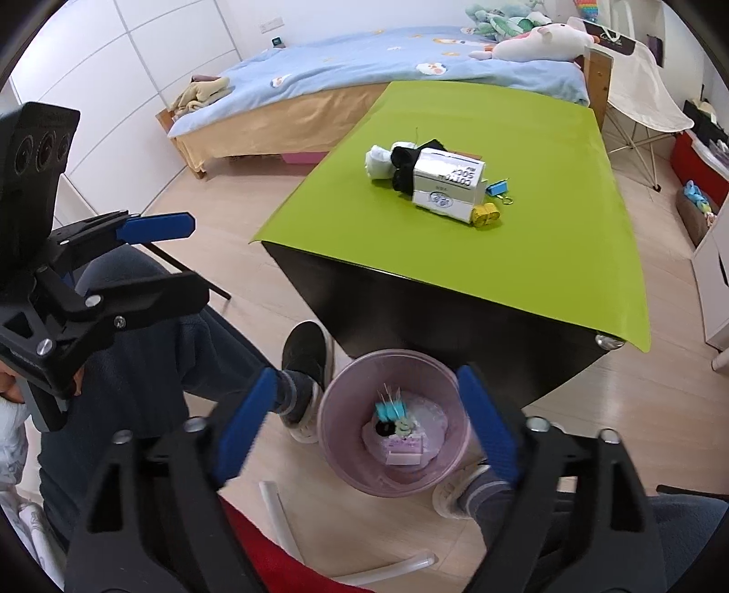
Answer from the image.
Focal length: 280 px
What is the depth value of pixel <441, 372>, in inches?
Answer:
14.3
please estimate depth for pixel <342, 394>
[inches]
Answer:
16.2
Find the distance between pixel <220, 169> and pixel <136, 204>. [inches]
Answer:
29.1
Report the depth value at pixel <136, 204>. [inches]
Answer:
55.1
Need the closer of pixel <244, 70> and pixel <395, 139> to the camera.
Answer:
pixel <395, 139>
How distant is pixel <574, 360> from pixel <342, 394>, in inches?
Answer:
12.7
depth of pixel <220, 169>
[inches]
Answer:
55.9
